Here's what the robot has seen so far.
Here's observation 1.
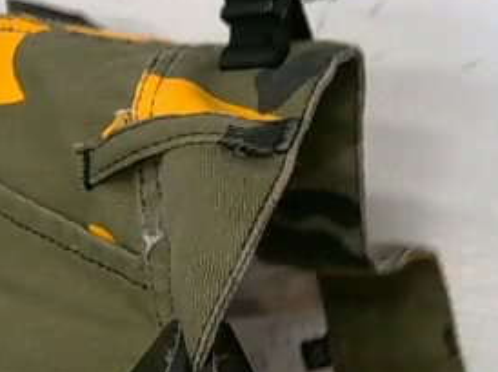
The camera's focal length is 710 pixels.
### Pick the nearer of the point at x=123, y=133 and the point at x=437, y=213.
the point at x=123, y=133

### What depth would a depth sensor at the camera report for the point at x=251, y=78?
around 17.0 cm

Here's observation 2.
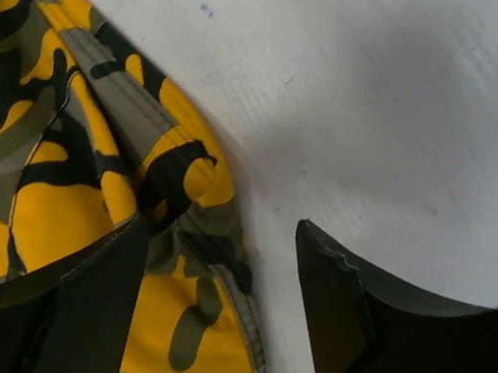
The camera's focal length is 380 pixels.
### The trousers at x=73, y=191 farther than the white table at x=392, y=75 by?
around 4.1 cm

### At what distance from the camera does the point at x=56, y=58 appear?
around 19.0 cm

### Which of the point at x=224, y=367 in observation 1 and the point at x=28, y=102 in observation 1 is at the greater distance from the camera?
the point at x=28, y=102 in observation 1

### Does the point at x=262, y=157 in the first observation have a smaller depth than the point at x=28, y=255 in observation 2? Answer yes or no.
yes

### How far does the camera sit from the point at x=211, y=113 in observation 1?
around 16.6 cm

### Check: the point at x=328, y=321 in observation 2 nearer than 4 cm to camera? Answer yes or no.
no

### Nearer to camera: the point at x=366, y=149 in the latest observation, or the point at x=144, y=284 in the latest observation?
the point at x=366, y=149 in the latest observation

